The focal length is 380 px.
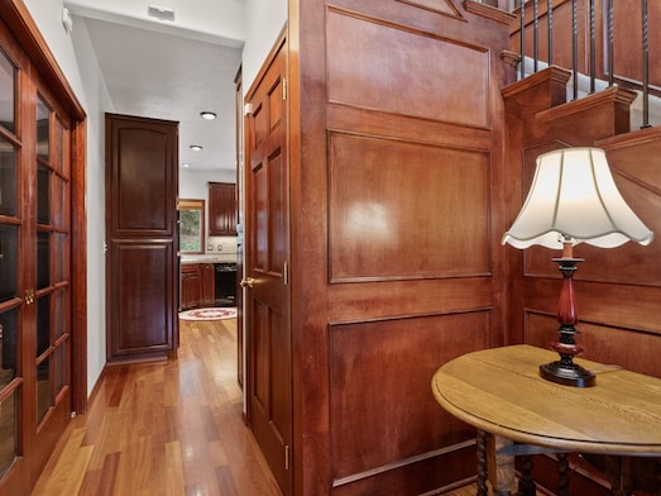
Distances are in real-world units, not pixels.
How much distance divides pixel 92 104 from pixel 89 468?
8.30ft

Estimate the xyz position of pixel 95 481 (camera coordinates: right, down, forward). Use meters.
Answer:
(-1.14, 1.13, 1.84)

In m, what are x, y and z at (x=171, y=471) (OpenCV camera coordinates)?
(-0.81, 1.14, 1.93)

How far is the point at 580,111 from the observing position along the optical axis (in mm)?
1505

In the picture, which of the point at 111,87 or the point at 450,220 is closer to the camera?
the point at 450,220

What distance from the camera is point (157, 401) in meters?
2.79

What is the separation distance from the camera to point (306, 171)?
4.83ft

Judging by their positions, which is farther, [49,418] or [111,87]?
[111,87]

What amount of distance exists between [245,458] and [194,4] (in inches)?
108

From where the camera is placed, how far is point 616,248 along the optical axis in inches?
55.9

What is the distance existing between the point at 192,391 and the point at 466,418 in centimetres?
258

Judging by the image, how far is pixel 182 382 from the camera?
3.18m

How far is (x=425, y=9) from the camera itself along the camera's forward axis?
5.52ft

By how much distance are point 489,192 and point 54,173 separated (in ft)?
7.78

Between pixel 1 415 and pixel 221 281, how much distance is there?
538cm

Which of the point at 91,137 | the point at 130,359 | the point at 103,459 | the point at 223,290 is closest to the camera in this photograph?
the point at 103,459

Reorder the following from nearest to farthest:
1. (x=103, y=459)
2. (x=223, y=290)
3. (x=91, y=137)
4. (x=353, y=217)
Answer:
(x=353, y=217)
(x=103, y=459)
(x=91, y=137)
(x=223, y=290)

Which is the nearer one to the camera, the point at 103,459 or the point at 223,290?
the point at 103,459

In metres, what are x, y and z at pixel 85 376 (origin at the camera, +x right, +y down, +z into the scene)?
(-1.67, 0.87, 2.58)

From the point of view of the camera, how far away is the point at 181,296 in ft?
21.0

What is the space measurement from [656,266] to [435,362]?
897 mm

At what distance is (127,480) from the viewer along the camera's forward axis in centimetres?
185

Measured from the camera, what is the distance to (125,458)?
80.4 inches
